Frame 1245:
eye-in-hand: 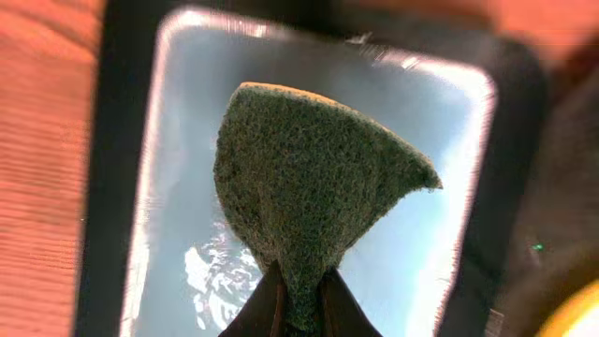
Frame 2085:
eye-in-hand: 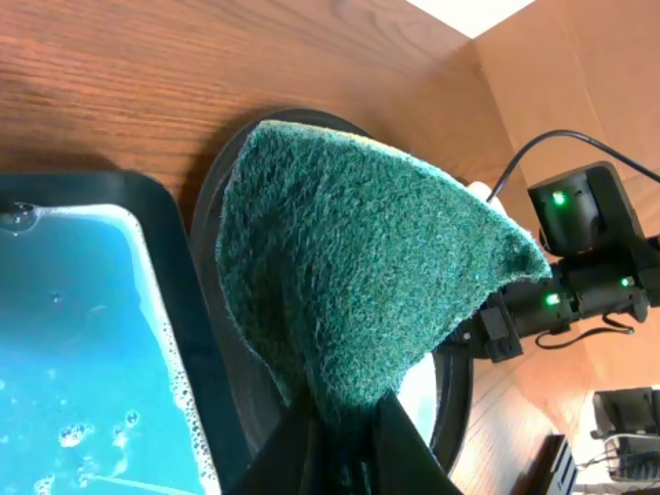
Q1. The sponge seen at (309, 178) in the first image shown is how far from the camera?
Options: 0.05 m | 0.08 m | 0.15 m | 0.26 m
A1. 0.08 m

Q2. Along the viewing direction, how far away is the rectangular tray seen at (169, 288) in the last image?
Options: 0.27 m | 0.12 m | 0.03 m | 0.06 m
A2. 0.27 m

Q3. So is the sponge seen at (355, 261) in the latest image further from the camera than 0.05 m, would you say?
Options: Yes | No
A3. Yes

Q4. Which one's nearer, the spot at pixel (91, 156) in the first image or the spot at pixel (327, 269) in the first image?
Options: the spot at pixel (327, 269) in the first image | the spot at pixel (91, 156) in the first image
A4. the spot at pixel (327, 269) in the first image

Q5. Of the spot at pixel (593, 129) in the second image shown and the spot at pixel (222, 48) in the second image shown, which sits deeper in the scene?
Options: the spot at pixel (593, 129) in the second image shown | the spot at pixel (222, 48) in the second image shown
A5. the spot at pixel (593, 129) in the second image shown

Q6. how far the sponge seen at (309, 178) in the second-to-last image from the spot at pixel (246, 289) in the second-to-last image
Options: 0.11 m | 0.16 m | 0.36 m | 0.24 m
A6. 0.11 m

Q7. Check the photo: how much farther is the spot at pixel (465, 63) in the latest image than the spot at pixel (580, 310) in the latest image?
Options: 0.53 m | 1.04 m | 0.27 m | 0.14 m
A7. 0.53 m

